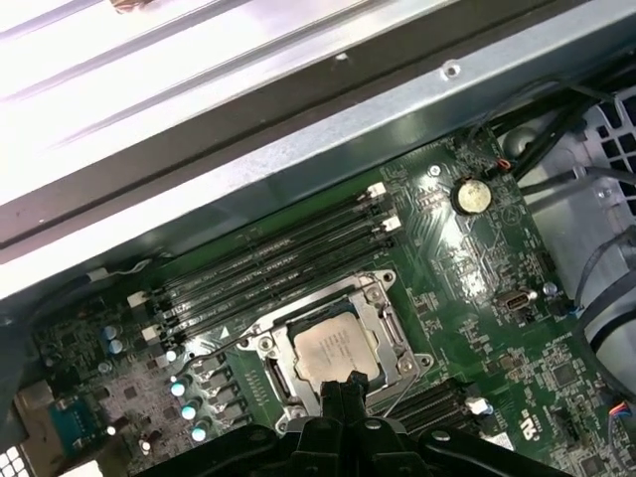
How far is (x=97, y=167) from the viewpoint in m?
0.085

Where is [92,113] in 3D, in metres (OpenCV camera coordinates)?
(-0.146, -0.085, 0.254)

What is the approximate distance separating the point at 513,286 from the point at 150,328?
8.48 inches

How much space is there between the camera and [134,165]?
0.279ft

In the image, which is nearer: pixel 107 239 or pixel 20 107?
pixel 107 239

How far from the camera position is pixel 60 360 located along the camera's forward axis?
0.767ft

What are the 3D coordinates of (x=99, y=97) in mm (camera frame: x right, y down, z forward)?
(-141, -95, 254)

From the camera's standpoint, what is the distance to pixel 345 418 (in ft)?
0.401

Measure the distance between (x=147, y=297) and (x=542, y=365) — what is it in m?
0.240

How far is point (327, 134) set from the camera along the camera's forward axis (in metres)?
0.086

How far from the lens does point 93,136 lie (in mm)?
254

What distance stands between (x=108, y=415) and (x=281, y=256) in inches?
5.60

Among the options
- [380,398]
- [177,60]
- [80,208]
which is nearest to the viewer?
[80,208]

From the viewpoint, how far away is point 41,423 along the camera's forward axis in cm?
21.5

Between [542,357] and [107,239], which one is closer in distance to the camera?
[107,239]

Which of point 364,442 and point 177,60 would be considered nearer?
point 364,442

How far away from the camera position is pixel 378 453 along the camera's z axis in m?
0.093

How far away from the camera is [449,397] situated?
9.23 inches

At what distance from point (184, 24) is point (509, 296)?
269 mm

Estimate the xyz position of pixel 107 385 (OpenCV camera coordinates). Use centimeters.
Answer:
(-12.6, 8.5, 23.6)

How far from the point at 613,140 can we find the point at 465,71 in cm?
21.4

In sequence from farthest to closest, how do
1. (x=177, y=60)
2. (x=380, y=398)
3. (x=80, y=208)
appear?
(x=177, y=60) > (x=380, y=398) > (x=80, y=208)

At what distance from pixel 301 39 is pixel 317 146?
20.7 centimetres
